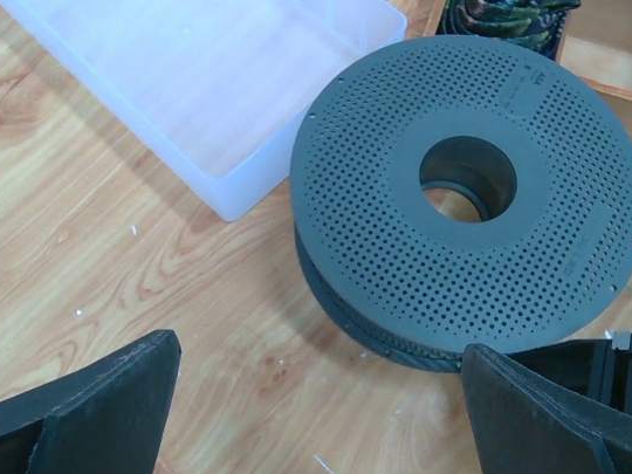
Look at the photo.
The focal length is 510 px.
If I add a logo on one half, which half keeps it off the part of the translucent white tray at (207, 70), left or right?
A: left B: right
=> B
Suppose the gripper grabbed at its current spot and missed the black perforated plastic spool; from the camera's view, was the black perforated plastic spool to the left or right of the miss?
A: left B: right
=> B
